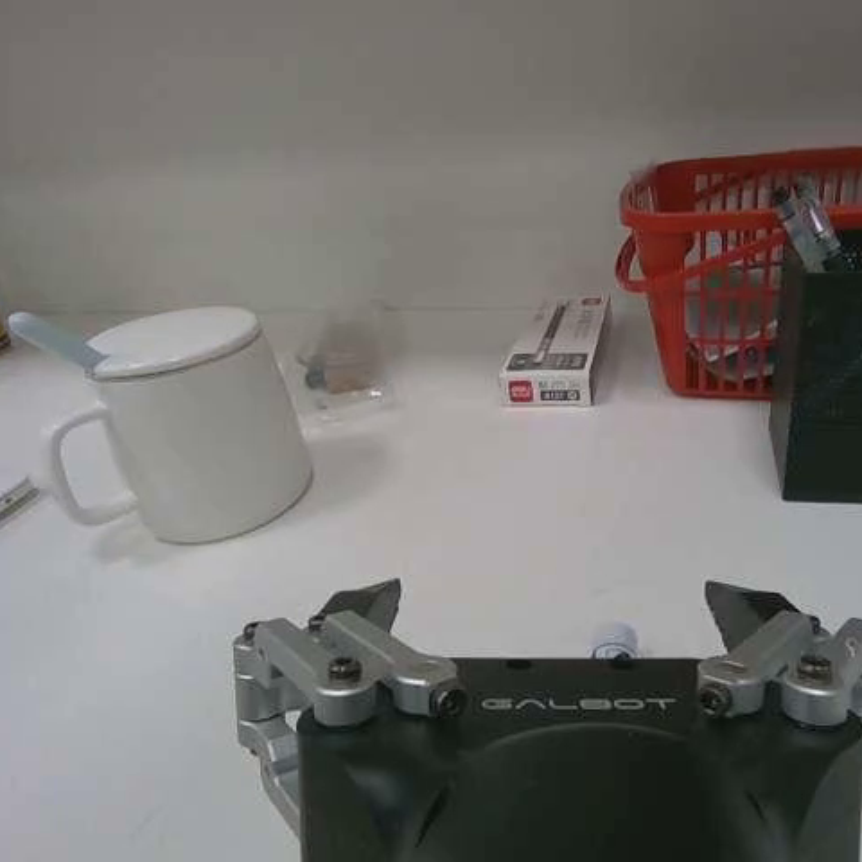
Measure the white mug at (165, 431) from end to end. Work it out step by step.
Real span ≈ 11.8 cm
Opposite edges: (129, 322), (202, 542)
Apparent span = √((202 - 129)² + (542 - 322)²) = 232 px
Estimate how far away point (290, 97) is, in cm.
57.2
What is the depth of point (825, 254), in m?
0.324
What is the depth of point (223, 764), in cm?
23.7
